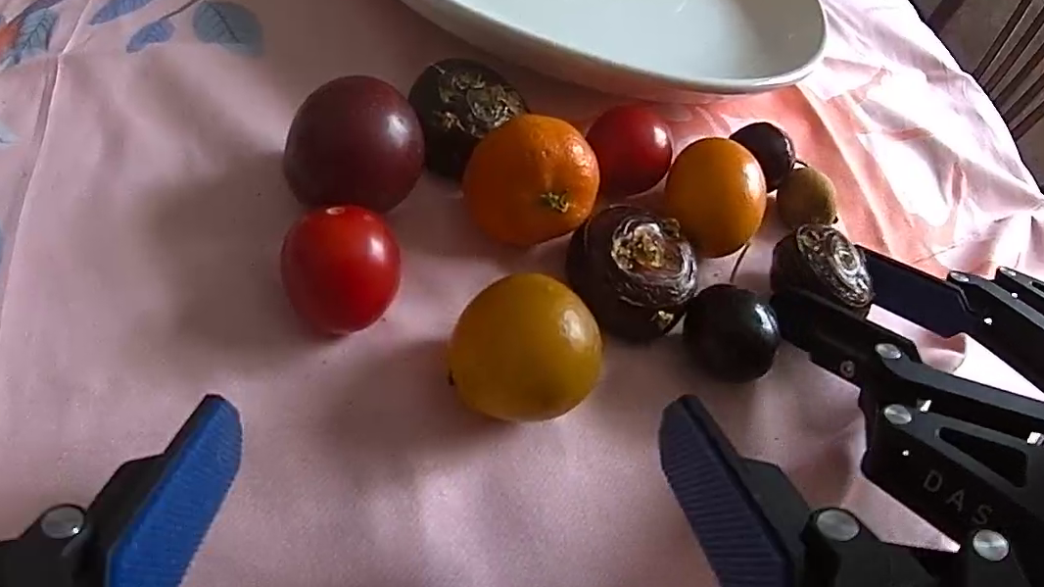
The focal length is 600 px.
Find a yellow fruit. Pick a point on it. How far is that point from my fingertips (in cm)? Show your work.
Where the fingertips would meet: pixel (446, 394), depth ≈ 13.1 cm
Yellow fruit: pixel (523, 343), depth ≈ 13.3 cm
Forward = object depth − fingertip depth = 13.3 − 13.1 = 0.2 cm
Right of the fingertips ≈ 1.7 cm
Down from the fingertips ≈ -1.1 cm
Distance = √(forward² + right² + down²) = √(0.2² + 1.7² + (-1.1)²) = 2.0 cm
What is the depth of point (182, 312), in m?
0.152
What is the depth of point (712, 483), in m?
0.089
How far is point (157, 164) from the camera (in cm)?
17.7
